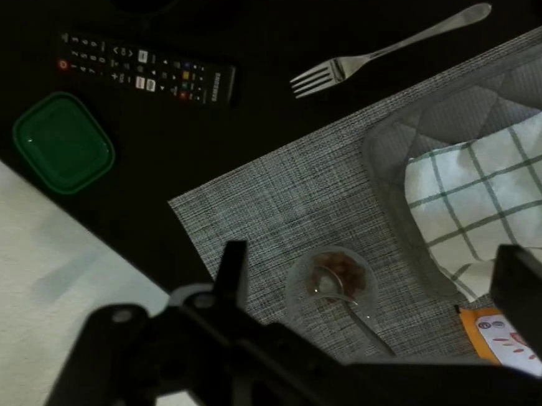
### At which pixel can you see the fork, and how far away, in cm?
353,63, 41.4 cm

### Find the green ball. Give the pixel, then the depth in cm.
not found

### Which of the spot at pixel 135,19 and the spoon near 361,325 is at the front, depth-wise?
spot at pixel 135,19

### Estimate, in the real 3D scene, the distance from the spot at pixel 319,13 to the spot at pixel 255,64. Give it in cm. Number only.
7.3

